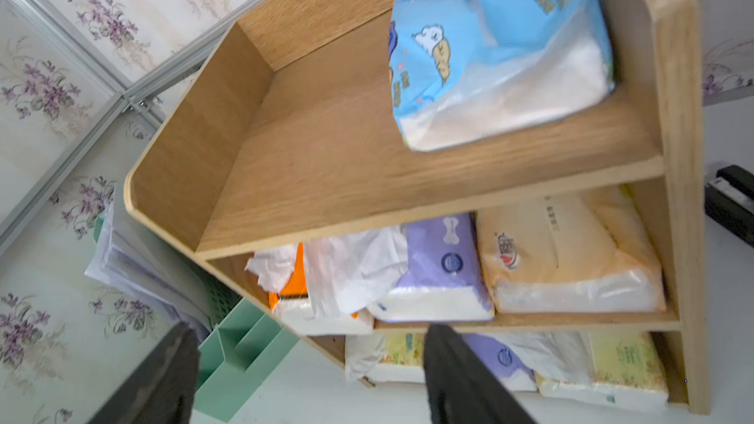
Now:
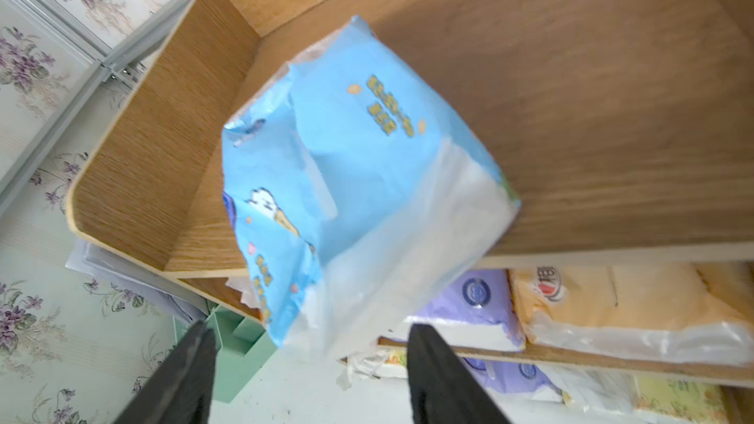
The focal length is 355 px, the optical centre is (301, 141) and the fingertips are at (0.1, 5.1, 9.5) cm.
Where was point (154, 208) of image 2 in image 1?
[189, 200]
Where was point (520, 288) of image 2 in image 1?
[486, 261]
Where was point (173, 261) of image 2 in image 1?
[203, 244]
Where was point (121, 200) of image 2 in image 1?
[165, 189]
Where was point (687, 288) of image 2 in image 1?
[603, 246]
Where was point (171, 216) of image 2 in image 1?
[202, 209]
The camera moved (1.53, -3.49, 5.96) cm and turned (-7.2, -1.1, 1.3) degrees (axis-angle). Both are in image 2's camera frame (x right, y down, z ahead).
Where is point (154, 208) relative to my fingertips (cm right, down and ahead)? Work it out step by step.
Match in image 1: (189, 200)
Lens distortion: small
With the camera's turn undone = (189, 200) rotated by (7.2, 1.1, -1.3) degrees = (199, 157)
Parallax in y = 157 - 208 = -51 px
Pixels from centre = 157 - 141 = 16 px
Depth = (focal length * move down - pixels from centre * move ahead) / parallax = (355 * (-3.49) - 16 * 5.96) / (-51) = (-1238.95 - 95.36) / (-51) = -1334.31 / (-51) = 26.2 cm
Right of the camera: about -10.9 cm
Down from the camera: about 4.6 cm
From the fingertips = (right, down, depth) - fingertips = (-10.9, 4.6, 26.2) - (0.1, 5.1, 9.5) = (-11.0, -0.5, 16.7) cm
Between the fingers? no
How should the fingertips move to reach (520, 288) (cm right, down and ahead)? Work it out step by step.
Match in image 1: (486, 261)
Lens distortion: small
With the camera's turn undone = (486, 261) rotated by (7.2, 1.1, -1.3) degrees = (491, 210)
Parallax in y = 210 - 288 = -78 px
Pixels from centre = 210 - 141 = 69 px
Depth = (focal length * move down - pixels from centre * move ahead) / parallax = (355 * (-3.49) - 69 * 5.96) / (-78) = (-1238.95 - 411.24) / (-78) = -1650.19 / (-78) = 21.2 cm
Right of the camera: about 13.1 cm
Down from the camera: about 8.2 cm
From the fingertips = (right, down, depth) - fingertips = (13.1, 8.2, 21.2) - (0.1, 5.1, 9.5) = (13.0, 3.1, 11.7) cm
Between the fingers? no
